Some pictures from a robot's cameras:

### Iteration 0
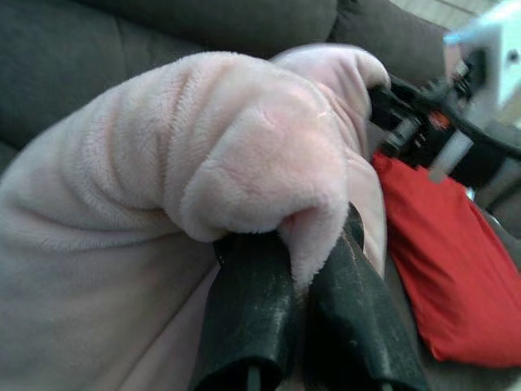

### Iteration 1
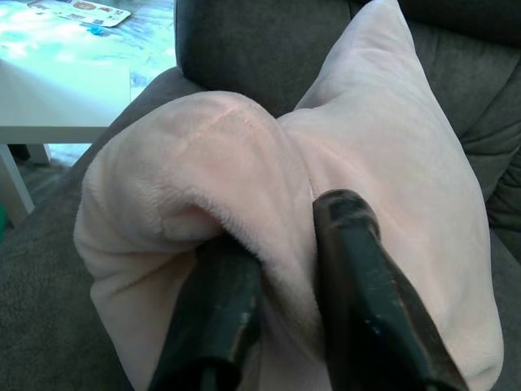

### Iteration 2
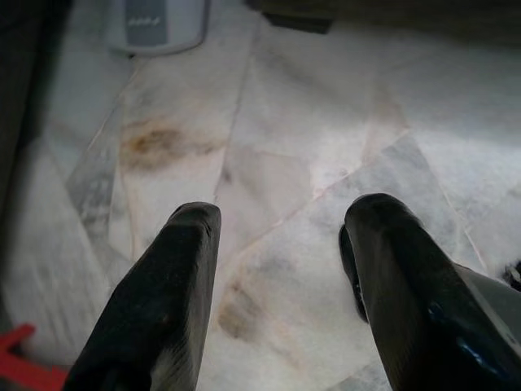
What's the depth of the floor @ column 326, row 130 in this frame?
Approximately 25.5 inches
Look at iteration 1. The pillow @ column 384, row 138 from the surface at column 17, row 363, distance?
Approximately 10.0 inches
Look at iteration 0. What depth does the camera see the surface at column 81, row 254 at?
Approximately 3.6 inches
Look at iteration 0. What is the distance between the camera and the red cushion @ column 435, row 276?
Approximately 26.8 inches
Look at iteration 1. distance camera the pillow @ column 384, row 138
Approximately 6.0 inches
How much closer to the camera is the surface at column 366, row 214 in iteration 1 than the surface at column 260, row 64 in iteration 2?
24.8 inches
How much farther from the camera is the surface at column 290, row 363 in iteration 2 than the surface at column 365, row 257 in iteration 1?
21.9 inches
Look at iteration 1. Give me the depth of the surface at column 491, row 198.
Approximately 27.0 inches
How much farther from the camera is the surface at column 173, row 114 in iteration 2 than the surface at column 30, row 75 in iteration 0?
12.8 inches
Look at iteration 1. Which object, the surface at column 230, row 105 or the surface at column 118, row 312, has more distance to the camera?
The surface at column 118, row 312
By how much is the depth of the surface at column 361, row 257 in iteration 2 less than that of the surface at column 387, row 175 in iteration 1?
1.6 inches
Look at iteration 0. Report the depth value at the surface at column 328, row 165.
Approximately 2.4 inches
